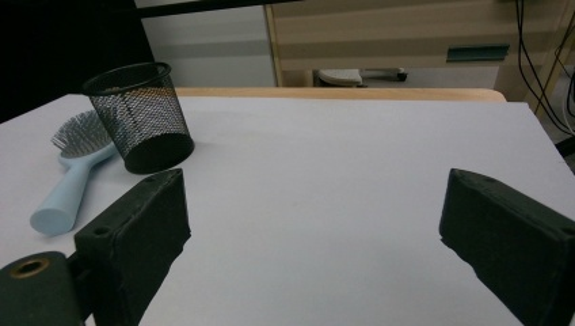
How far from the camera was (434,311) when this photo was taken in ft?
0.54

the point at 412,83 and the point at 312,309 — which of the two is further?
the point at 412,83

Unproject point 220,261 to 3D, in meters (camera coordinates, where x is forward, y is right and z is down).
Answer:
(0.215, -0.049, 0.072)

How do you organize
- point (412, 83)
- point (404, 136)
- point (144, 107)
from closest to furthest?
point (144, 107) < point (404, 136) < point (412, 83)

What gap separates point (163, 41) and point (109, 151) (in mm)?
1538

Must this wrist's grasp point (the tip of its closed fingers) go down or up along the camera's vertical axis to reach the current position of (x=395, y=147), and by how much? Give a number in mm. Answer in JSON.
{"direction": "up", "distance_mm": 22}

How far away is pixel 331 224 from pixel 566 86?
1471 millimetres

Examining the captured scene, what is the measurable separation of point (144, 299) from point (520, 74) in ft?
5.17

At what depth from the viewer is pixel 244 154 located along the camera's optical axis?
1.099ft

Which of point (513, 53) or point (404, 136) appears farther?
point (513, 53)

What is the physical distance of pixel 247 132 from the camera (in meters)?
0.38

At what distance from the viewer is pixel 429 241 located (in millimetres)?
205

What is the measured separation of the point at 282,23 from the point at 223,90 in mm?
994

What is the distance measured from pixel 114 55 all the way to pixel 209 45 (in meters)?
0.46

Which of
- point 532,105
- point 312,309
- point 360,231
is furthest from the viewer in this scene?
point 532,105

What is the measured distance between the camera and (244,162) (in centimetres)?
32.1

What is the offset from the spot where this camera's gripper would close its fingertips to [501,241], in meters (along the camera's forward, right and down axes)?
(-0.039, 0.045, 0.013)

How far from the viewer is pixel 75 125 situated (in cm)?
37.9

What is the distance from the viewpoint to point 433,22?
1198 millimetres

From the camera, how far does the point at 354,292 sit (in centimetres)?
18.1

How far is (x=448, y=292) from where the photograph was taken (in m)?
0.17

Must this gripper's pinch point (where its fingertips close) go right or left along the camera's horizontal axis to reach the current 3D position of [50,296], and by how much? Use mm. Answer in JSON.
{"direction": "left", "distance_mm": 50}

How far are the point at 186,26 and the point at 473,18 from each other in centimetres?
133.6

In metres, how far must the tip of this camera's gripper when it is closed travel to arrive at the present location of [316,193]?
0.15

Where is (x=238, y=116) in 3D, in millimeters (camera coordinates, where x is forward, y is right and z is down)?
(422, -70, -66)

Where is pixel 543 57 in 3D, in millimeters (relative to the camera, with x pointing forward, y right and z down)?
(1126, 985, -403)
